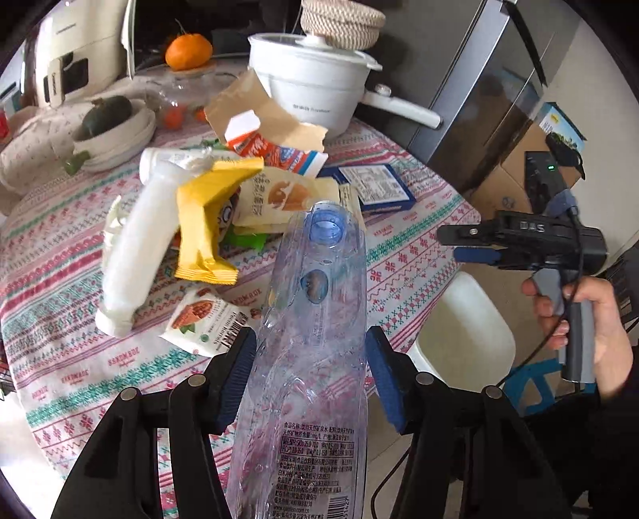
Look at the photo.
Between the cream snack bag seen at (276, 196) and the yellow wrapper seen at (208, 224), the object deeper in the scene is the cream snack bag.
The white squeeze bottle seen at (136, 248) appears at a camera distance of 16.7 centimetres.
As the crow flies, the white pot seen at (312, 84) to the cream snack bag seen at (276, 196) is 21.0 centimetres.
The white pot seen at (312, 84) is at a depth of 29.8 centimetres.
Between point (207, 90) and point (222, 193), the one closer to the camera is point (222, 193).
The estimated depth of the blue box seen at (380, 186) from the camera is 34.6 centimetres.
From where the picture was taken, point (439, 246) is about 34.7 centimetres away.
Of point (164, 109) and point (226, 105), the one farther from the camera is point (164, 109).
